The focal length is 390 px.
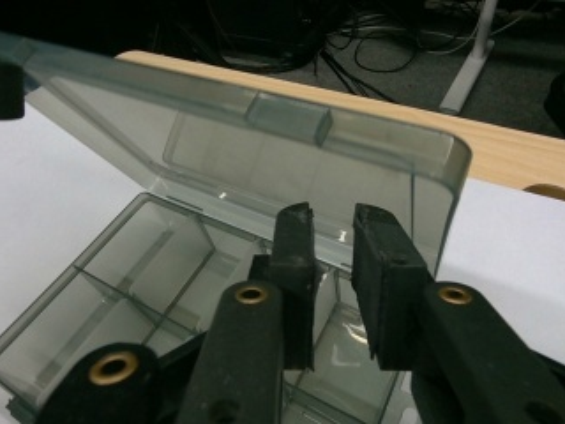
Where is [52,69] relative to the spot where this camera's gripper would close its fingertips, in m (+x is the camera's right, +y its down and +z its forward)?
(-0.099, -0.059, 0.033)

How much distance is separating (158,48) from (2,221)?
1232mm

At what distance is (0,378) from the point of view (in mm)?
199

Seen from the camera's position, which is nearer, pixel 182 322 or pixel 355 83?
pixel 182 322

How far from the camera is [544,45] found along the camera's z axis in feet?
4.785

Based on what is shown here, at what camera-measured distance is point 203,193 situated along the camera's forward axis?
0.229 meters

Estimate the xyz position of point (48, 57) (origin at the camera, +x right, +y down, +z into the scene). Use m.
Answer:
(-0.087, -0.058, 0.147)

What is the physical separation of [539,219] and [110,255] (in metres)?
0.285

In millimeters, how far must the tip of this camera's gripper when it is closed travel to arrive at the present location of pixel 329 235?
82

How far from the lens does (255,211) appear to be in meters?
0.224

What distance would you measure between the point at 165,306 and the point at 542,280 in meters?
0.235

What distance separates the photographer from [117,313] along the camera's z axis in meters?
0.213

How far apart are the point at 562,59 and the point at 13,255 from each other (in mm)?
1777

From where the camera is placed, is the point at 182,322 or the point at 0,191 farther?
the point at 0,191

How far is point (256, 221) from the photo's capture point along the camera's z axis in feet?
0.741

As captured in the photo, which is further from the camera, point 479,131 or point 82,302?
point 479,131

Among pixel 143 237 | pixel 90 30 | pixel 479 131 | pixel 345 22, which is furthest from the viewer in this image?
pixel 345 22

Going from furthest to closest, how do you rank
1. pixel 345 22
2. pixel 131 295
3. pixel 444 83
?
pixel 345 22 → pixel 444 83 → pixel 131 295

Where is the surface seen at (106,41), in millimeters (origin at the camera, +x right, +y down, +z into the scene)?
(-593, -578, 1319)

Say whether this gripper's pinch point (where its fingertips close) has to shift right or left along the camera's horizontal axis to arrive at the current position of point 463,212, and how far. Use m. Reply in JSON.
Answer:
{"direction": "right", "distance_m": 0.114}

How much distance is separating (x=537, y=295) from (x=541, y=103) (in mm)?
1334

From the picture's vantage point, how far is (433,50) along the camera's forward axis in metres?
1.538

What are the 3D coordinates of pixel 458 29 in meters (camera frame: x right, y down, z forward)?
(0.759, -0.789, 1.611)

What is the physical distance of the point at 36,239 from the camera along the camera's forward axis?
31.1cm

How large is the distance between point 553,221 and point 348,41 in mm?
1609

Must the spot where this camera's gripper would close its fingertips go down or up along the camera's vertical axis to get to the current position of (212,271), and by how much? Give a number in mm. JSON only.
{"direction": "down", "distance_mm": 34}

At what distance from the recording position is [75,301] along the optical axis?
24.1 cm
